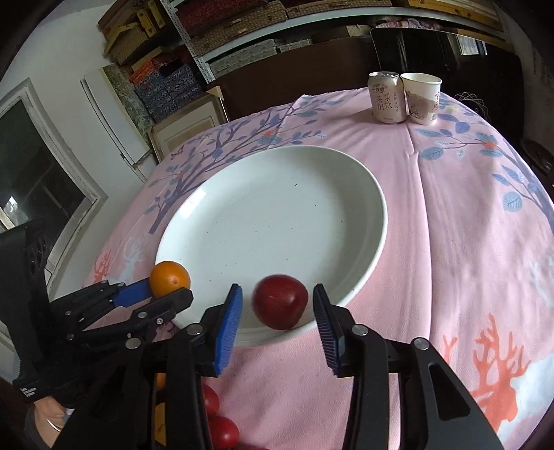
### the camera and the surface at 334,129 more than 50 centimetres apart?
No

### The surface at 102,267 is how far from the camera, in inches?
13.7 inches

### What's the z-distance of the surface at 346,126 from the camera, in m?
0.332 metres

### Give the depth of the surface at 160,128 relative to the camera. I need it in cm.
116.9 centimetres

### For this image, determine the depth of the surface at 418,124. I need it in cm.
27.2 centimetres

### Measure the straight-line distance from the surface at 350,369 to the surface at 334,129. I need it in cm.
37.2 centimetres

